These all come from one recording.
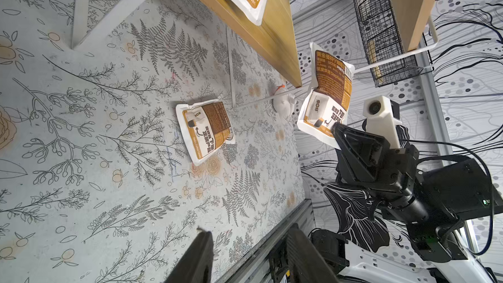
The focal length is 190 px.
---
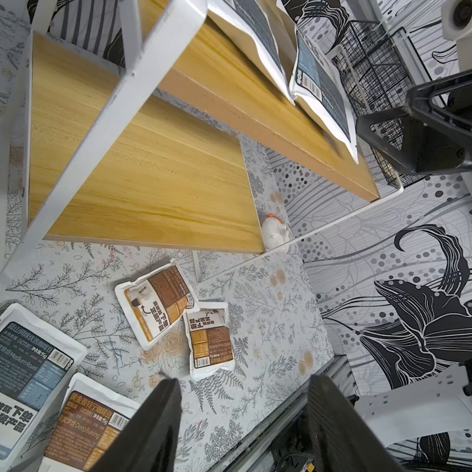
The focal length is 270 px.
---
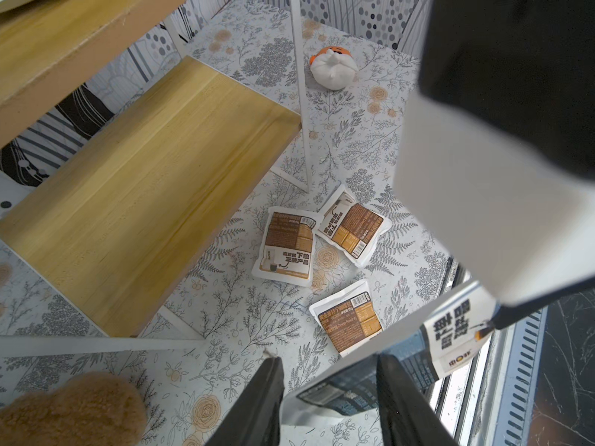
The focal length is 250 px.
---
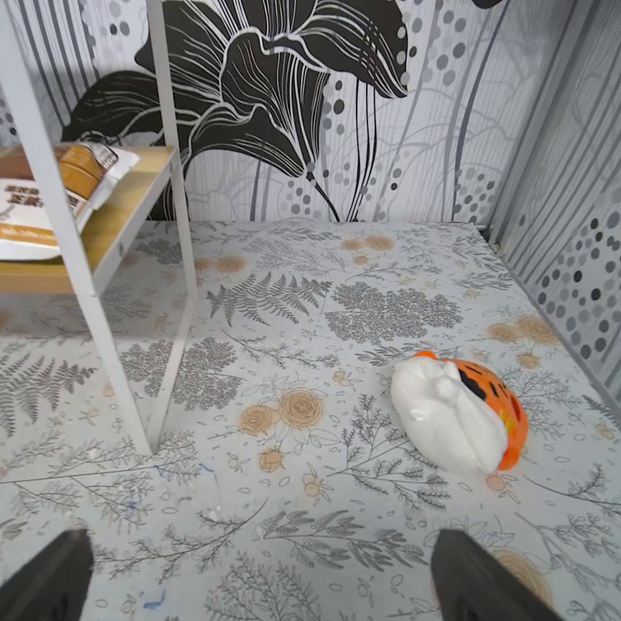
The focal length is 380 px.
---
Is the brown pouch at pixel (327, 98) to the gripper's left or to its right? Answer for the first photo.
right
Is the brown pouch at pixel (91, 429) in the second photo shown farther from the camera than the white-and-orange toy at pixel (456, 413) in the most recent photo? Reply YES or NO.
YES
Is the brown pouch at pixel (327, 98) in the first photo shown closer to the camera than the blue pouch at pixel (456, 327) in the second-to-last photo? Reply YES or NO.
NO
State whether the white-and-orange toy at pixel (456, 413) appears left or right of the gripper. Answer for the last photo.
right
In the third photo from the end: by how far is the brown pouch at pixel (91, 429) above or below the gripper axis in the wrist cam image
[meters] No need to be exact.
down: 0.22
